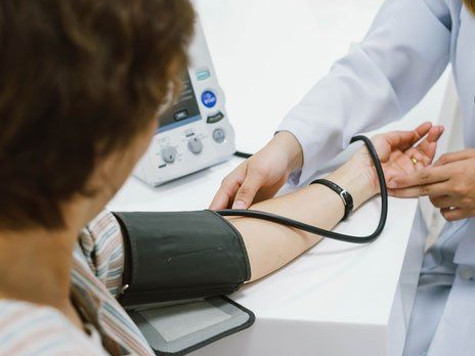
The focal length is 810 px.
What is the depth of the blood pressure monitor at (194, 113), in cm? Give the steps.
Edge pixels: (200, 20), (135, 176)
Real size ≈ 26.1 cm
Apparent size = √((200 − 135)² + (176 − 20)²) = 169 px
Depth = focal length × real size / apparent size = 810 × 26.1 / 169 = 125.1 cm
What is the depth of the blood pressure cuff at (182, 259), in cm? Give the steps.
Edge pixels: (123, 263), (249, 263)
Real size ≈ 14.8 cm
Apparent size = 249 − 123 = 126 px
Depth = focal length × real size / apparent size = 810 × 14.8 / 126 = 95.1 cm
